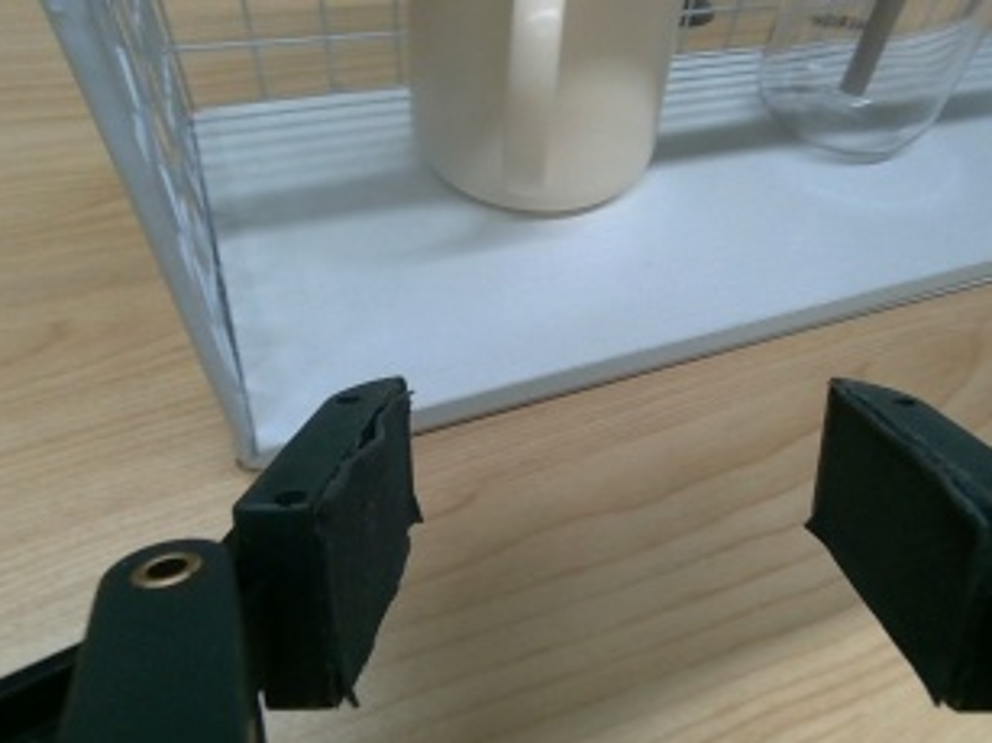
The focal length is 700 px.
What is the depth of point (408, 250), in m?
0.216
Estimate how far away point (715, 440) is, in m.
0.203
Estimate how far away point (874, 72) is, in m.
0.241
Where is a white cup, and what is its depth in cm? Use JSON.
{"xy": [538, 72], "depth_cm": 16.2}
